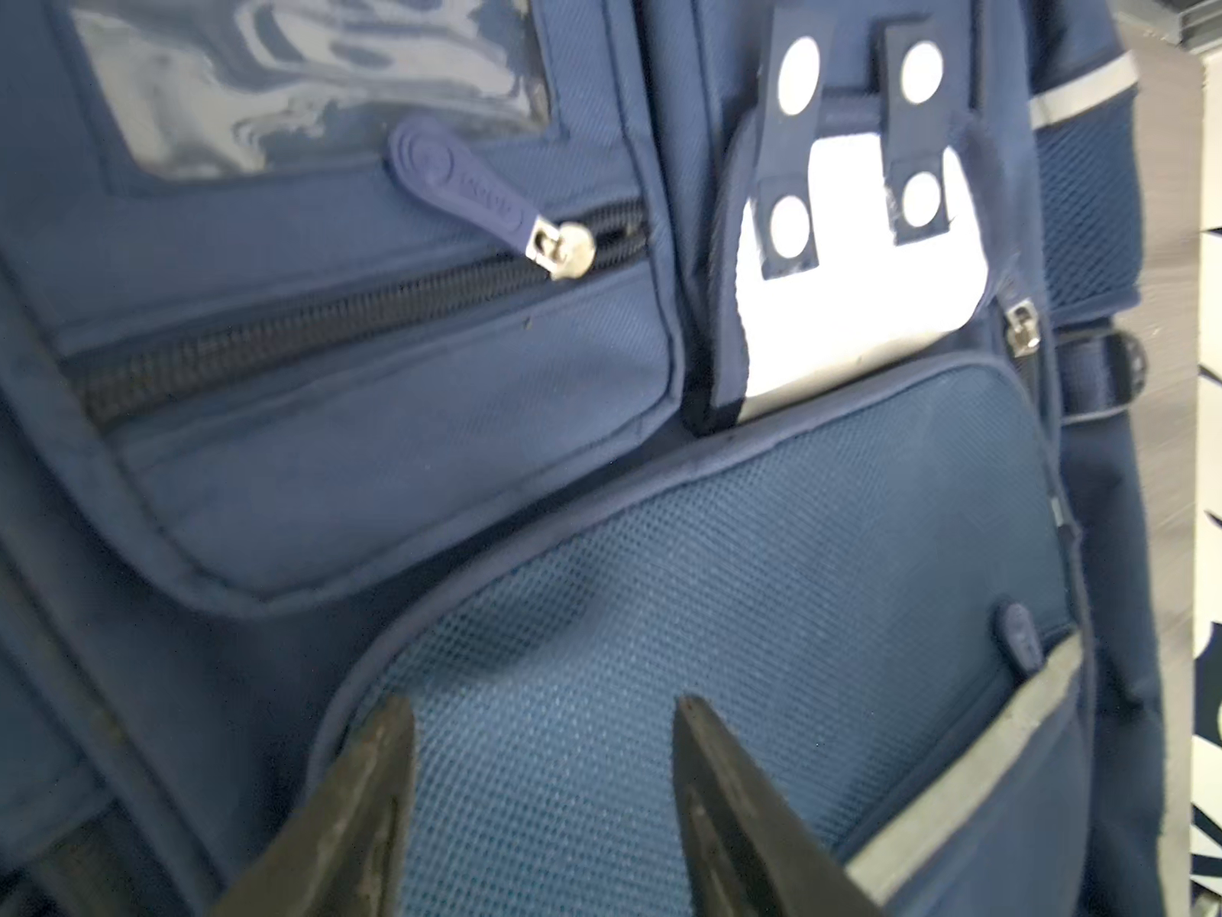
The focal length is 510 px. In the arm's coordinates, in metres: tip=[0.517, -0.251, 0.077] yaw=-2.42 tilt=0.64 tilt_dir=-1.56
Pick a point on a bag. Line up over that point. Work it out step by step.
Bag: pixel (538, 367)
Where the gripper would land: (524, 727)
Error right in the image ≈ 0.008 m
Error up in the image ≈ 0.065 m
Image right, in the arm's axes = (cos(yaw), sin(yaw)) = (cos(-2.42), sin(-2.42)) = (-0.751, -0.661)
Image up, in the arm's axes = (-sin(yaw), cos(yaw)) = (0.661, -0.751)
Move = error right · image right + error up · image up = 0.008 · (-0.751, -0.661) + 0.065 · (0.661, -0.751) = (0.037, -0.054) m
Goal = tip + move = (0.517, -0.251) + (0.037, -0.054) = (0.554, -0.305) m
Length of the move = √(0.037² + (-0.054)²) = 0.065 m
Lined up to begin with (within 0.02 m)? 0.065 ≥ 0.02, so no
